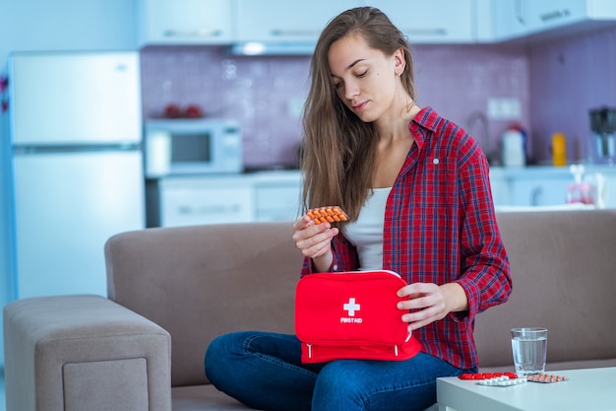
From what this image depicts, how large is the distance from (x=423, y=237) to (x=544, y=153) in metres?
4.48

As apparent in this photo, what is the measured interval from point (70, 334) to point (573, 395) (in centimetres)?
96

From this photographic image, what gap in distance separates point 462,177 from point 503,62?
4.58 m

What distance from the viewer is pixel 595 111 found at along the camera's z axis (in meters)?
5.39

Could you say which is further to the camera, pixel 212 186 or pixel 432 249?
pixel 212 186

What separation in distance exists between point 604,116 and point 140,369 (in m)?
3.95

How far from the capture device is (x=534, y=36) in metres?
5.98

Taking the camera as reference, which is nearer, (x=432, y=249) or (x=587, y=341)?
(x=432, y=249)

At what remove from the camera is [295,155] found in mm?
6094

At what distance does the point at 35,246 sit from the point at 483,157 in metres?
3.60

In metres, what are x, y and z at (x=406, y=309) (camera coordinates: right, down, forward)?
(0.18, 0.19, 1.86)

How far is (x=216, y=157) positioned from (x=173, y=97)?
0.58 meters

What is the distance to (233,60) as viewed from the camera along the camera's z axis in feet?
20.0

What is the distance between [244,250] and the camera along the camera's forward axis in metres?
2.63

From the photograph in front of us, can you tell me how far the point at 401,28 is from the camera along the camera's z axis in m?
5.85

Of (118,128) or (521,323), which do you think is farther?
(118,128)

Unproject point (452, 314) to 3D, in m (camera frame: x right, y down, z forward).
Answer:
(0.29, 0.22, 2.03)

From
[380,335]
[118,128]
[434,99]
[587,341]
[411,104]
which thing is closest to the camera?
[380,335]

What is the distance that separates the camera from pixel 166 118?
592cm

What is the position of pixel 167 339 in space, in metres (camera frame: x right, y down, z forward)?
(-0.28, 0.27, 1.99)

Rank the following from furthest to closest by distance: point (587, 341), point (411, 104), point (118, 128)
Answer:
point (118, 128)
point (587, 341)
point (411, 104)

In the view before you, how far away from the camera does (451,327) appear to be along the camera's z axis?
2070mm

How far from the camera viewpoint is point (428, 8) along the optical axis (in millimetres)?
5887
